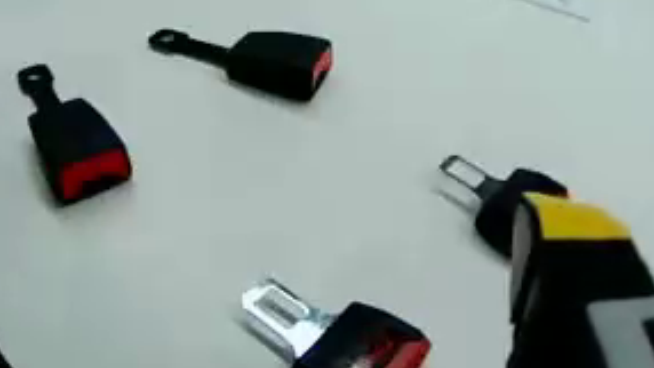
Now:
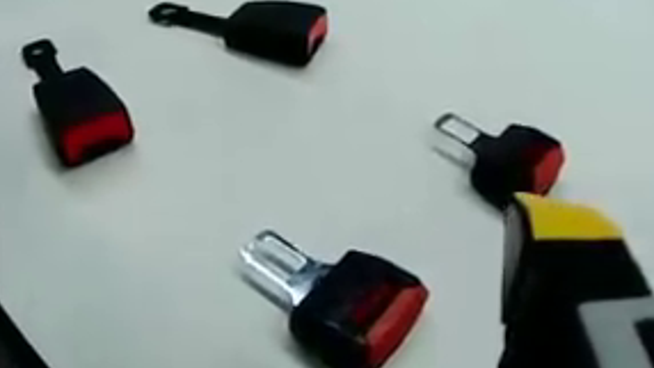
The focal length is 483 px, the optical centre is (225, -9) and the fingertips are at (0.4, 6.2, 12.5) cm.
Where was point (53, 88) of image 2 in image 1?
[49, 118]
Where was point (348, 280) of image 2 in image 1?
[351, 332]
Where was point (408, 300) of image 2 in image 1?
[410, 354]
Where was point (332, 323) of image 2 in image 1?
out of view
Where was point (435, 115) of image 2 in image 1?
[440, 157]
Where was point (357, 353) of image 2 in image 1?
out of view
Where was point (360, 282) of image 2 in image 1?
[362, 335]
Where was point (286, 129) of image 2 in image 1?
[288, 168]
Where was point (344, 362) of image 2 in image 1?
out of view
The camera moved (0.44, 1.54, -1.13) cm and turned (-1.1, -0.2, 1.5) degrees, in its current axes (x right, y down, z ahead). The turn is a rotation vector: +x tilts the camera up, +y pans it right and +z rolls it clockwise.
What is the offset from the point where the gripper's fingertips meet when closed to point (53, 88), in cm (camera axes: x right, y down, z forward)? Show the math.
In image 1: (49, 118)
Lens distortion: too large to triangulate
Depth by eye ≈ 29.6 cm
Right of the camera ≈ -11.2 cm
Down from the camera ≈ 6.3 cm
From the fingertips = (right, down, depth) - fingertips = (-11.2, 6.3, 29.6) - (0.4, 6.2, 12.5) = (-11.6, 0.1, 17.1) cm
Would the fingertips close on that exact spot? no
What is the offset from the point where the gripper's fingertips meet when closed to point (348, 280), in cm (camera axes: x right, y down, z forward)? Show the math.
In image 1: (351, 332)
Lens distortion: too large to triangulate
Depth by eye ≈ 17.3 cm
Right of the camera ≈ 5.2 cm
Down from the camera ≈ 12.2 cm
From the fingertips = (right, down, depth) - fingertips = (5.2, 12.2, 17.3) - (0.4, 6.2, 12.5) = (4.8, 6.0, 4.8) cm
Would the fingertips close on that exact spot? no
